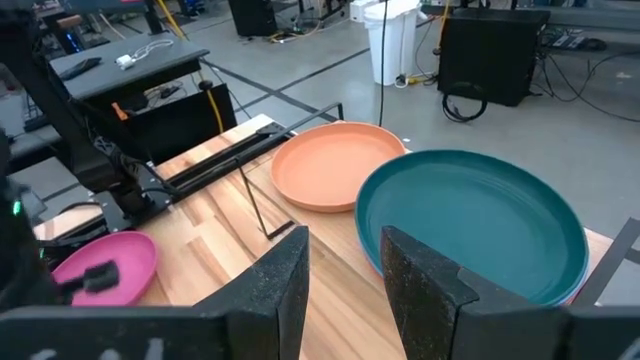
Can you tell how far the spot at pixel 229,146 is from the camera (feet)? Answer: 2.7
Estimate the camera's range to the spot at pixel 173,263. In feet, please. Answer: 1.9
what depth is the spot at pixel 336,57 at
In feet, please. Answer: 12.3
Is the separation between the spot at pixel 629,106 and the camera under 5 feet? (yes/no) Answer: No
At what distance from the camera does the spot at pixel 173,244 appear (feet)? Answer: 2.0
